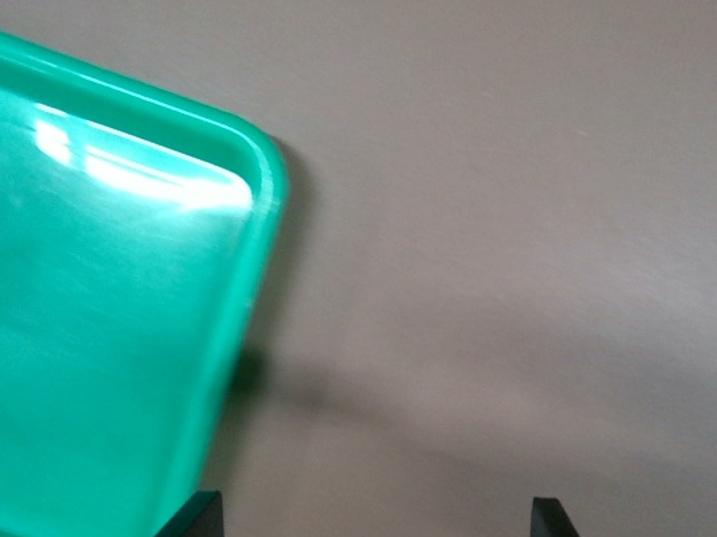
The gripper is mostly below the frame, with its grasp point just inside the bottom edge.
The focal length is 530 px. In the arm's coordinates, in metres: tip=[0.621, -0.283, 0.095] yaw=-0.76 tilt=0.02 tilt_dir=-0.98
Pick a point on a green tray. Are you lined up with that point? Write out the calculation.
Green tray: pixel (128, 199)
Going straight down, the gripper lands at: (387, 434)
Error right in the picture ≈ -0.119 m
Error up in the picture ≈ 0.118 m
Picture right, in the arm's axes = (cos(yaw), sin(yaw)) = (cos(-0.76), sin(-0.76)) = (0.725, -0.689)
Picture up, in the arm's axes = (-sin(yaw), cos(yaw)) = (0.689, 0.725)
Move = error right * picture right + error up * picture up = -0.119 * (0.725, -0.689) + 0.118 * (0.689, 0.725) = (-0.005, 0.168) m
Target = tip + move = (0.621, -0.283) + (-0.005, 0.168) = (0.616, -0.115) m
Distance to move = sqrt((-0.005)^2 + 0.168^2) = 0.168 m
Lined up (within 0.02 m)? 0.168 >= 0.02, so no
